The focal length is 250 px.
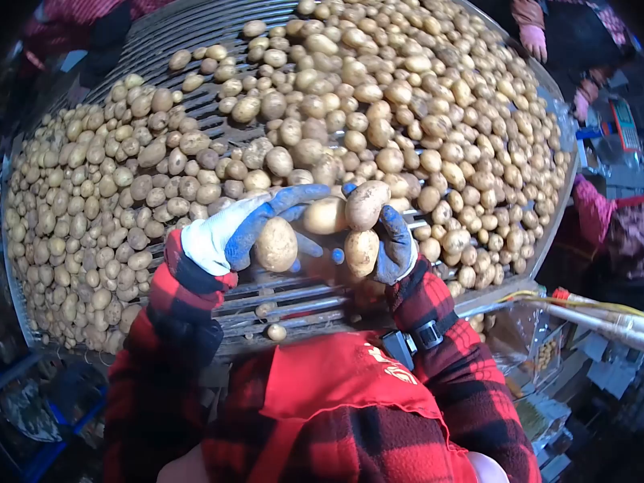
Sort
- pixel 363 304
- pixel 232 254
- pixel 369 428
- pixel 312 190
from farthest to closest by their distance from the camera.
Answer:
pixel 363 304
pixel 312 190
pixel 232 254
pixel 369 428

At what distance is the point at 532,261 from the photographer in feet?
1.649

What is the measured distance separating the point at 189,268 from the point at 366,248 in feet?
0.697

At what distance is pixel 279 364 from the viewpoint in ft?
0.853

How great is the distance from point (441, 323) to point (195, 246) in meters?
0.332

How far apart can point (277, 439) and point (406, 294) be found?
0.251 meters

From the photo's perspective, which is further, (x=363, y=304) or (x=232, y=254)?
(x=363, y=304)

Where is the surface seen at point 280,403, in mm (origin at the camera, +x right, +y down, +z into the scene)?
(-38, 148, 189)

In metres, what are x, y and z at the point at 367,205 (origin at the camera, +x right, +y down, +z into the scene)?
(0.052, -0.040, 0.275)

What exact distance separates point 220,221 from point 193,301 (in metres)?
0.099

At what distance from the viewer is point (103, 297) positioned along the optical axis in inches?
15.77

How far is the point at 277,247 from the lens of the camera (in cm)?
27.0

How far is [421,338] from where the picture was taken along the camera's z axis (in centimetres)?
31.1

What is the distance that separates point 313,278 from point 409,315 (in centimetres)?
20.7

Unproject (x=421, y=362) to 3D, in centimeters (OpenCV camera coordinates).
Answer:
(14.4, 17.3, 30.4)

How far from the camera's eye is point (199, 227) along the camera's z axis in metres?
0.252

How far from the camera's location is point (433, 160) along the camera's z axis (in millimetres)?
428

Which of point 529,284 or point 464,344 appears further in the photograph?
point 529,284

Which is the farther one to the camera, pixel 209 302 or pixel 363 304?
pixel 363 304

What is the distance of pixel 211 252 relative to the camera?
0.251 metres

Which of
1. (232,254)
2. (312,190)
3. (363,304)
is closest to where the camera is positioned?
(232,254)

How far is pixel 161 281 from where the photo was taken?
244mm

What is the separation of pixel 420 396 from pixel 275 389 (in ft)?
0.458
